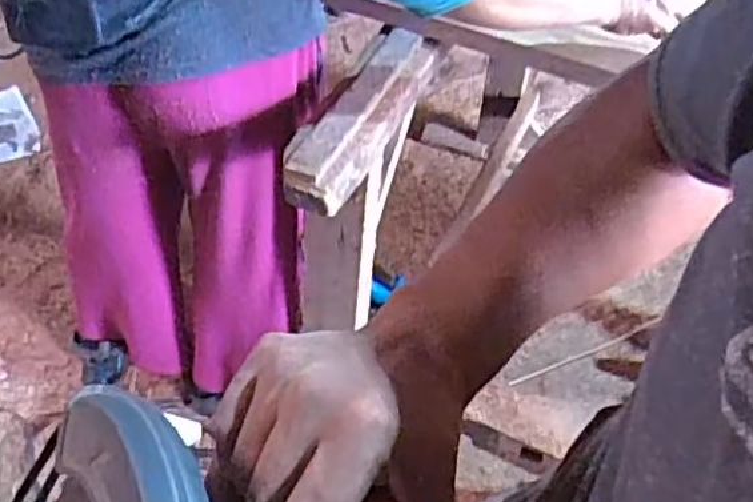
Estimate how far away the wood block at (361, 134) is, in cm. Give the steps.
Edges: (417, 34), (296, 204)
Actual span: about 26.3 cm
Apparent span = sqrt((417 - 296)^2 + (204 - 34)^2) = 209 px
Focal length: about 820 px
Depth = focal length * actual span / apparent span = 820 * 26.3 / 209 = 103.2 cm
